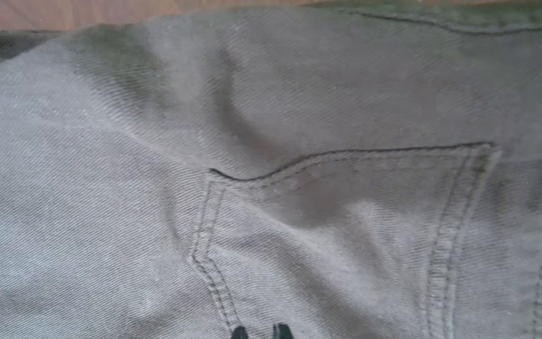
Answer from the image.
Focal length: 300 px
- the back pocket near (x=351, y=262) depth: 132 mm
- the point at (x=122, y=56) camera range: 144 mm
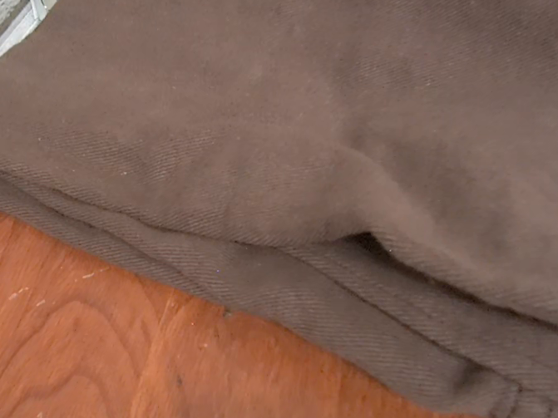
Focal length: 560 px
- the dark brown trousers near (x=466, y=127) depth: 216 mm
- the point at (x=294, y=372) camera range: 187 mm
